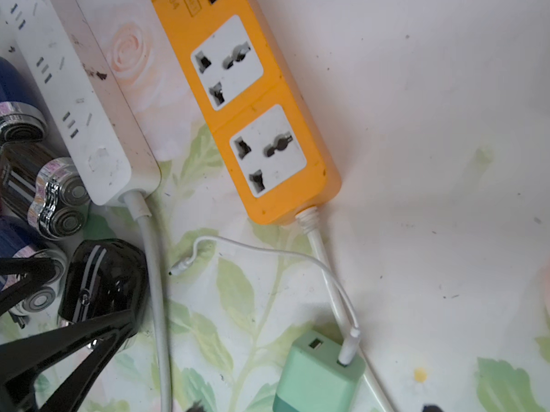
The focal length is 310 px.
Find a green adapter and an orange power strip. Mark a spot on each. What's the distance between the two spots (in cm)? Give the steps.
Green adapter: at (316, 393), depth ≈ 16.4 cm
Orange power strip: at (252, 104), depth ≈ 15.9 cm
Difference in the image plane ≈ 14.6 cm
Depth difference = 16.4 − 15.9 = 0.5 cm
Straight-line distance = √(difference in the image plane² + depth difference²) = √(14.6² + 0.5²) = 14.6 cm
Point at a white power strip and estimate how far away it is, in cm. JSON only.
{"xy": [85, 100], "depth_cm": 19.8}
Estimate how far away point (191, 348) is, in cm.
22.1
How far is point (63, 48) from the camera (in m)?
0.200
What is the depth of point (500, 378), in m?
0.166
